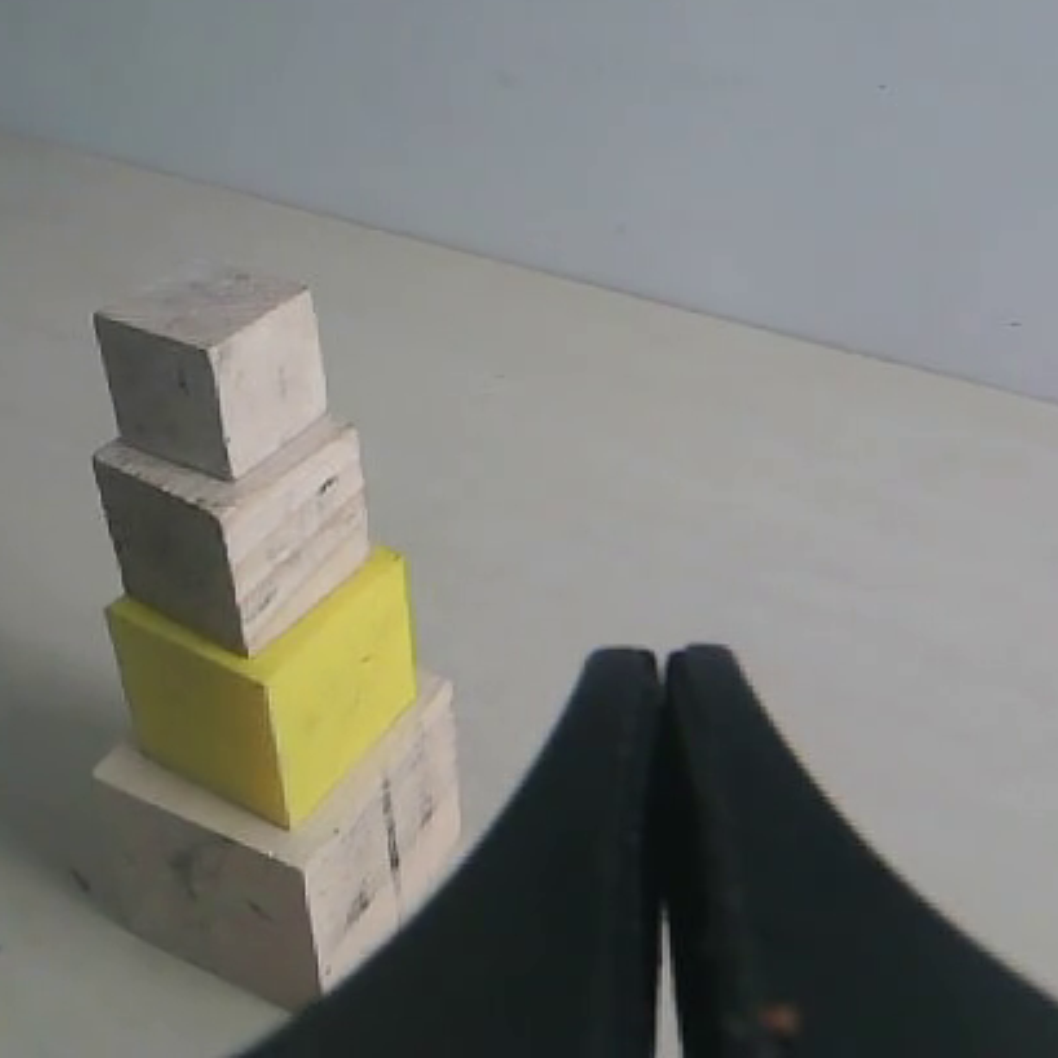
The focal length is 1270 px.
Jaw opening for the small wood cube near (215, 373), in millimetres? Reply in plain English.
Around 54 millimeters, I'd say.
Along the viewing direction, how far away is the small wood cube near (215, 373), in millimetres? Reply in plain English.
It's about 312 millimeters away.
